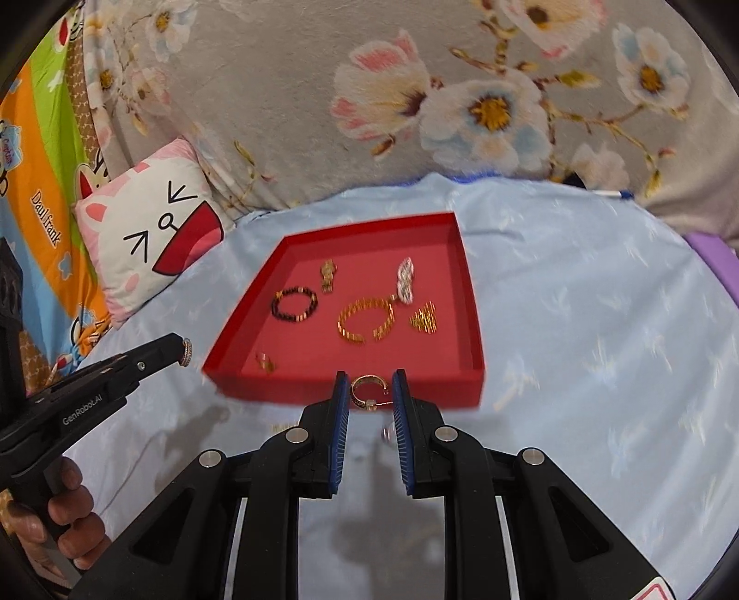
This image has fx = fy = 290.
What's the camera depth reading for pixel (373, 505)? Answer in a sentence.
Measured from the camera, pixel (373, 505) is 6.5 inches away.
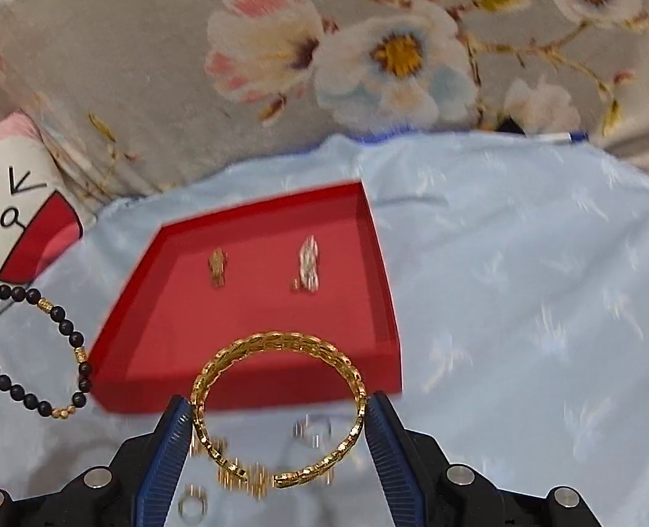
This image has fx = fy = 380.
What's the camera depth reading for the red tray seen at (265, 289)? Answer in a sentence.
Measured from the camera, the red tray seen at (265, 289) is 14.3 inches away.
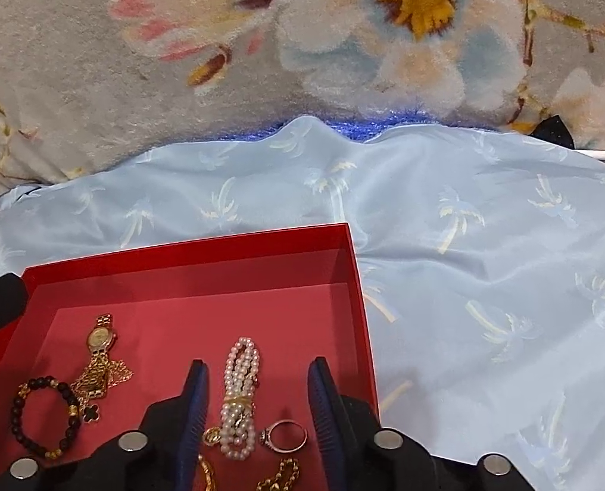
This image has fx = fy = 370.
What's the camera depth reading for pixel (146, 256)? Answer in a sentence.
Measured from the camera, pixel (146, 256) is 8.7 inches away.
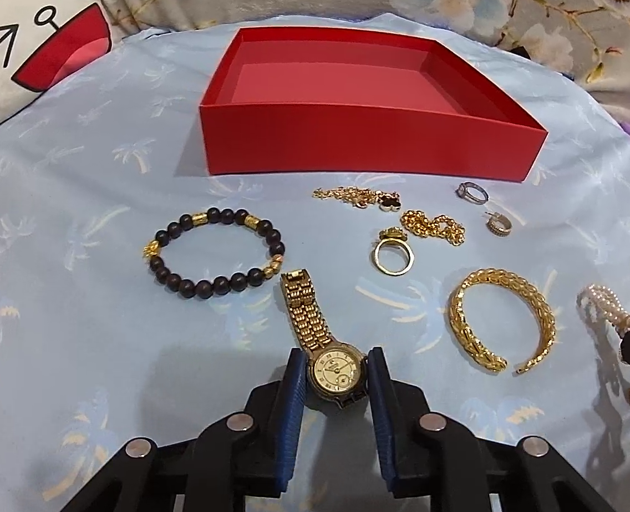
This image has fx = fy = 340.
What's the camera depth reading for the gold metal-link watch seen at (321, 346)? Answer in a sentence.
Measured from the camera, the gold metal-link watch seen at (321, 346) is 5.2 inches away.
